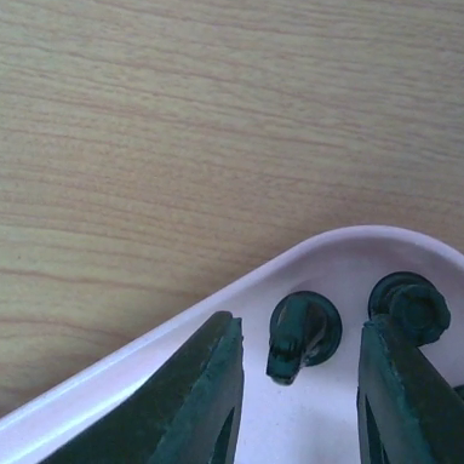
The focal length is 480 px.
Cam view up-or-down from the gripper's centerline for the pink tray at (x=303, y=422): Down.
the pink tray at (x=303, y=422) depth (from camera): 113 millimeters.
